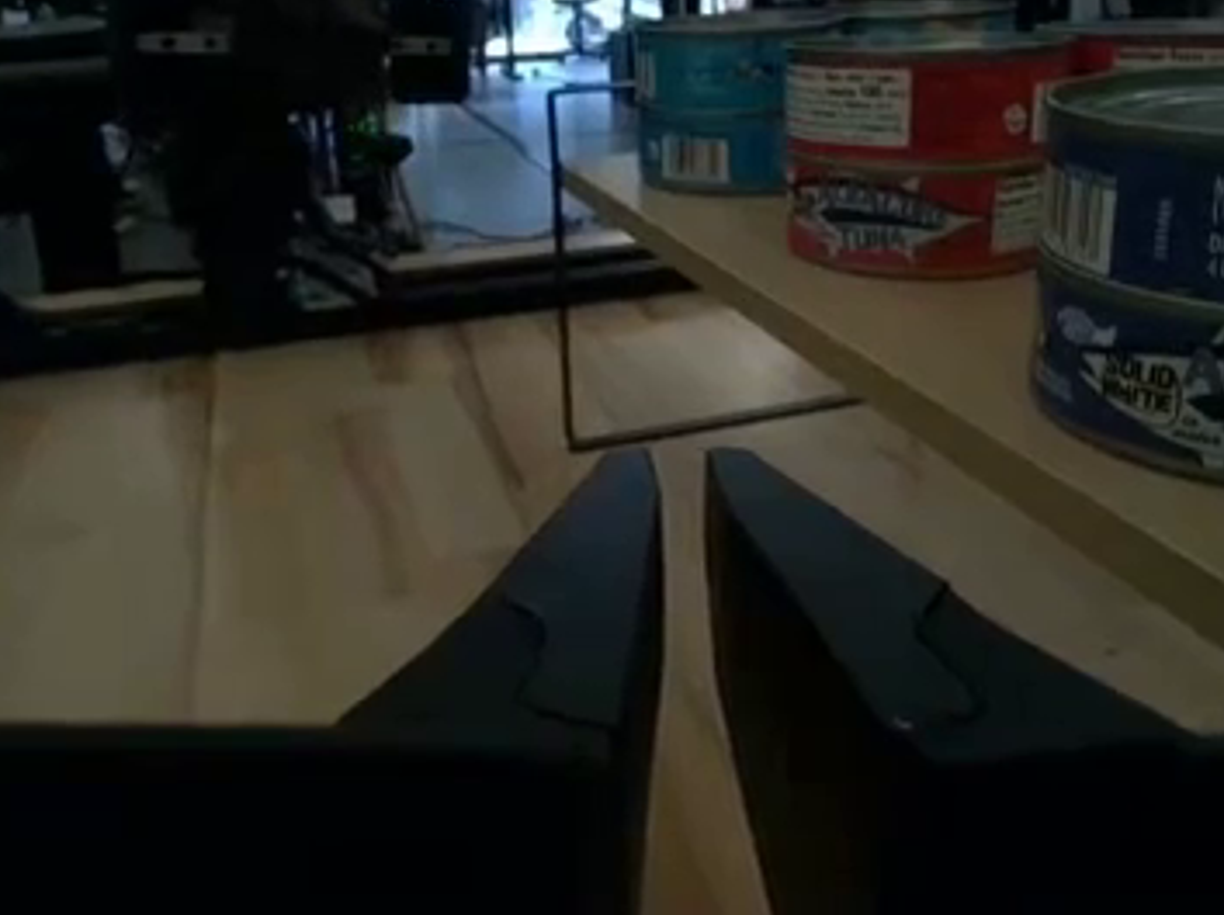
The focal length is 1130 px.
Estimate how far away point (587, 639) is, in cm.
6.8
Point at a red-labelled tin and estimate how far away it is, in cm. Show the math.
Location: (924, 102)
Opposite edges: (929, 39), (929, 164)
Size in the image = 164 - 39 = 125 px
Actual size ≈ 3.4 cm
Distance from the camera = focal length × actual size / size in the image = 1130 × 3.4 / 125 = 30.7 cm
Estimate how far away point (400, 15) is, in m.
0.609
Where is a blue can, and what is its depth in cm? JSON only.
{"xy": [1170, 379], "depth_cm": 19.6}
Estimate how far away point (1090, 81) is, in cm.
24.8
